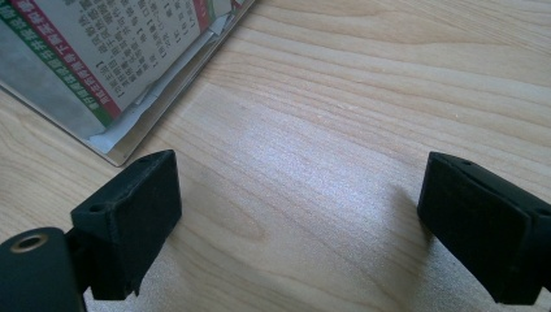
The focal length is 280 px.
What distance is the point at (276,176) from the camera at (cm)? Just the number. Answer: 10.6
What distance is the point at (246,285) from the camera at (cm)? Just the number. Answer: 9.0
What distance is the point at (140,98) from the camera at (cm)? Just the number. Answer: 9.9
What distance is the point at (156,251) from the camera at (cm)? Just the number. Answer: 7.6
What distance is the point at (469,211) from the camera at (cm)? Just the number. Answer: 7.0
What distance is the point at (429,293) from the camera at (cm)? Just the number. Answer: 8.9
